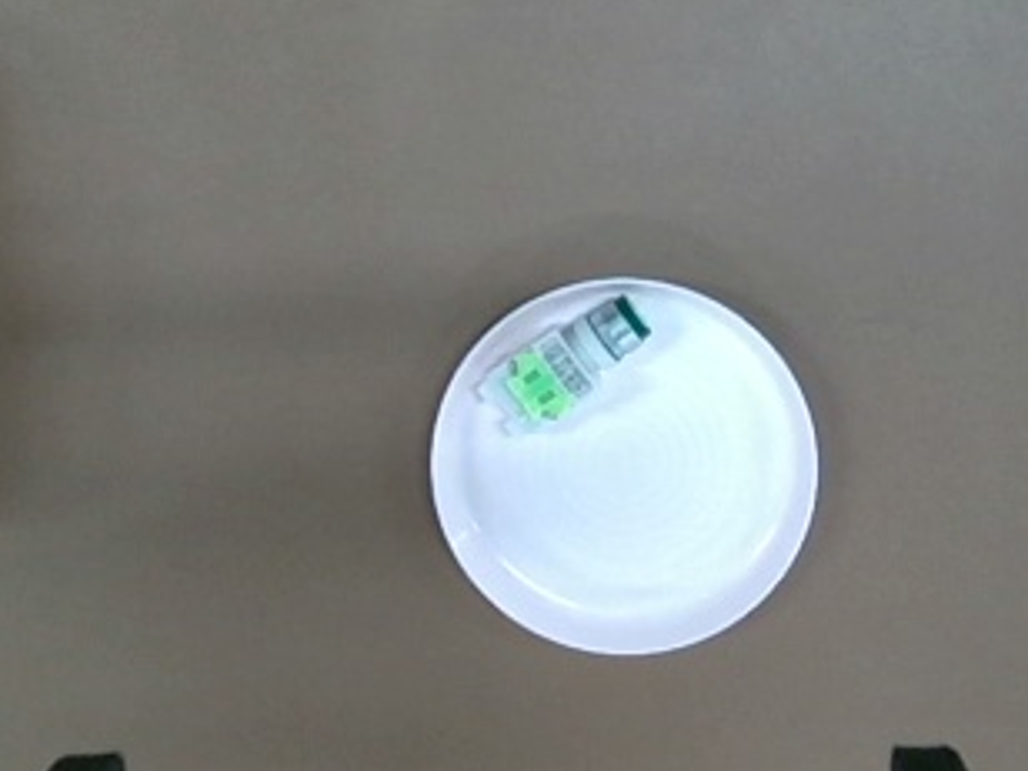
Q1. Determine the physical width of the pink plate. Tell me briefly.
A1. From the image, the width of the pink plate is estimated at 186 millimeters.

